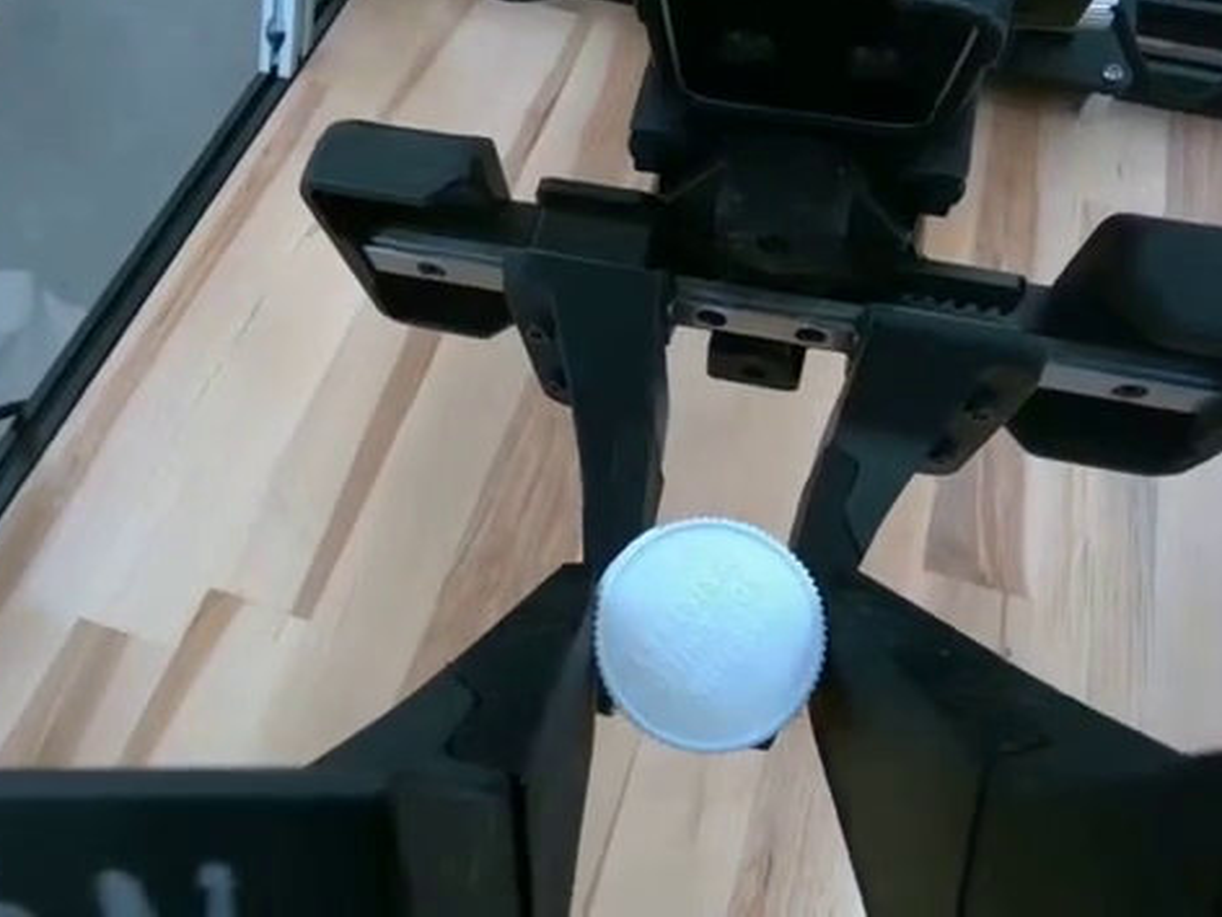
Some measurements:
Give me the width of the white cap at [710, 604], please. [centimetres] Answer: About 2.5 centimetres across.
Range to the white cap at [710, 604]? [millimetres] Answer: Looks like 93 millimetres.
